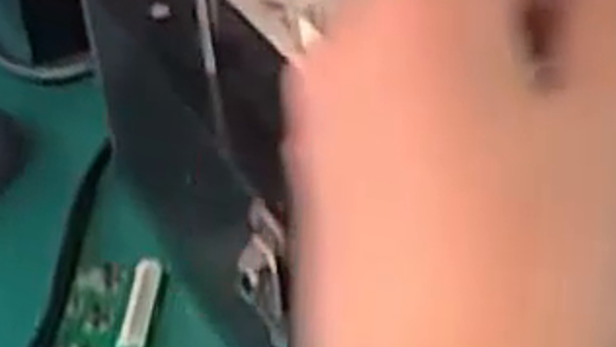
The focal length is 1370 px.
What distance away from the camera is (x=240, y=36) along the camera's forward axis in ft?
1.33

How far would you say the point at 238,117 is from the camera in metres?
0.38

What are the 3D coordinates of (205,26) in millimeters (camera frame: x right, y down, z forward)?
(-30, -43, 403)

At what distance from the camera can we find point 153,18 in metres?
0.45

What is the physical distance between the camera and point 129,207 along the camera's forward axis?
496mm

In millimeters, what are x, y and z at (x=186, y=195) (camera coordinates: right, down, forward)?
(-41, 8, 460)

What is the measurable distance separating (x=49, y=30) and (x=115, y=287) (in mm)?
176

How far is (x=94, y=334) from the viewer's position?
435mm

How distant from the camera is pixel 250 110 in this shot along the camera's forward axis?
387mm

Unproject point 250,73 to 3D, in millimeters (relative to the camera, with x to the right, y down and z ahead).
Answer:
(-17, -29, 398)

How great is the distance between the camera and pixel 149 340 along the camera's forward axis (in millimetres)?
431

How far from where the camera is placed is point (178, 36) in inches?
17.55

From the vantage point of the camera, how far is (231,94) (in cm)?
39.1
